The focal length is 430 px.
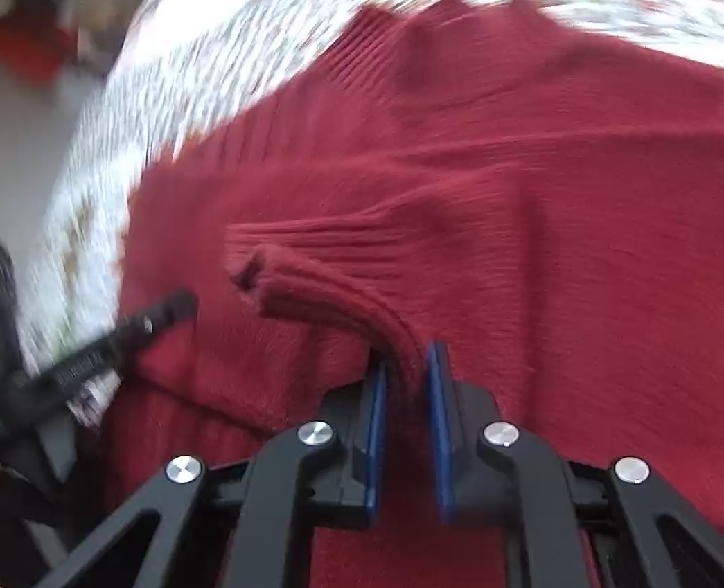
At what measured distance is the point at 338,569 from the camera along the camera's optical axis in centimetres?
17.0

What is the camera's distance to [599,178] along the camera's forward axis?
141mm

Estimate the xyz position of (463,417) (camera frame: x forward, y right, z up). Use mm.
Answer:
(86, 21, -26)

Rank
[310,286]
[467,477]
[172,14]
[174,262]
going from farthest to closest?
[172,14], [174,262], [310,286], [467,477]

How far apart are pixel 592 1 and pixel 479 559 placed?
0.888 ft

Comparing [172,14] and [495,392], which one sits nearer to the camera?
[495,392]

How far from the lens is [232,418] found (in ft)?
0.703

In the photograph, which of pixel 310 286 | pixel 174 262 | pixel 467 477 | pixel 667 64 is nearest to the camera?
pixel 467 477

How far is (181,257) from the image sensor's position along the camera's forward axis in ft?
0.854

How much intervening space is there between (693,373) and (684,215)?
2.24 inches

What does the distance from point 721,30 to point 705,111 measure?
0.069m

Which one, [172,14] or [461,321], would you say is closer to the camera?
[461,321]

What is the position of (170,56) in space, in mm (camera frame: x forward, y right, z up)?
(433, -249, 285)

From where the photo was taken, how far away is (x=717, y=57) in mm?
124

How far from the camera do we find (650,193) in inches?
5.03

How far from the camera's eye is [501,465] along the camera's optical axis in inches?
2.77

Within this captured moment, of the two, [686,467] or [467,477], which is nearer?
[467,477]

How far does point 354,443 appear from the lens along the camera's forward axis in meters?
0.079

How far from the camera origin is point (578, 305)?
0.138 metres

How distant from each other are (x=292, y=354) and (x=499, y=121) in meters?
0.140

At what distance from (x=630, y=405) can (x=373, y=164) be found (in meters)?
0.155

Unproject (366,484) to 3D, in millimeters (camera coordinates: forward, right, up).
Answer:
(71, 0, -34)

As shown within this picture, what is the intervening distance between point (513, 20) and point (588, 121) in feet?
0.247
